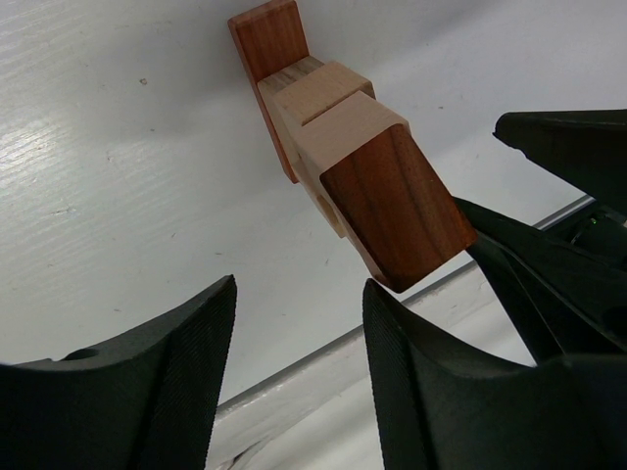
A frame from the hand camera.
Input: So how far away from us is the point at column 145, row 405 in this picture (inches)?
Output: 2.7 inches.
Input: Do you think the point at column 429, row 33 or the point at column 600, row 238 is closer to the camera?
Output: The point at column 429, row 33.
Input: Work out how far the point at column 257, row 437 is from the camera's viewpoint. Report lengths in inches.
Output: 16.4 inches.
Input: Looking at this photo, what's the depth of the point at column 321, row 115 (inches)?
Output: 5.2 inches.
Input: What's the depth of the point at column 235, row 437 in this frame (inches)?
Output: 15.6 inches.
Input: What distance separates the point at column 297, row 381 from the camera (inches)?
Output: 15.0 inches.
